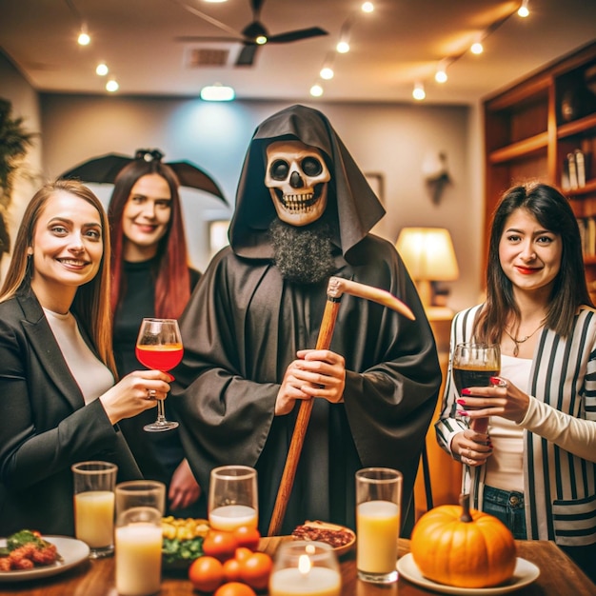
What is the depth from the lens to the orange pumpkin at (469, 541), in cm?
148.5
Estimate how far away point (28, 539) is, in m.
1.552
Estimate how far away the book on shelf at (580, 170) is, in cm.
414.8
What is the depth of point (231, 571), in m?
1.435
